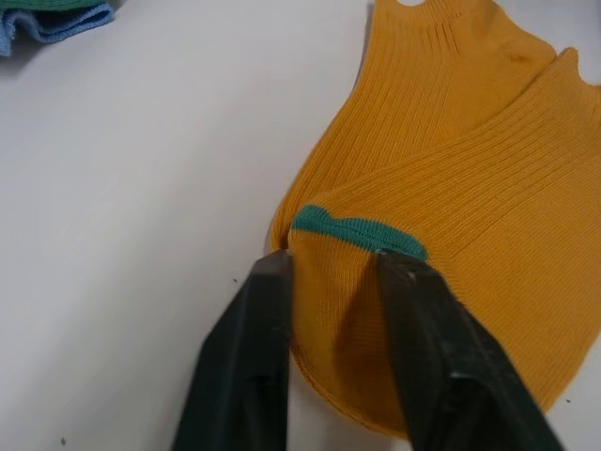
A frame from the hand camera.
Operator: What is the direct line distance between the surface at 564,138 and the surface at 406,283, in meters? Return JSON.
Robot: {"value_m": 0.113}
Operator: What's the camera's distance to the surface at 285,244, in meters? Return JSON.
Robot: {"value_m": 0.111}
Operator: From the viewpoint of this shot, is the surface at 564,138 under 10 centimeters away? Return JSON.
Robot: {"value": false}
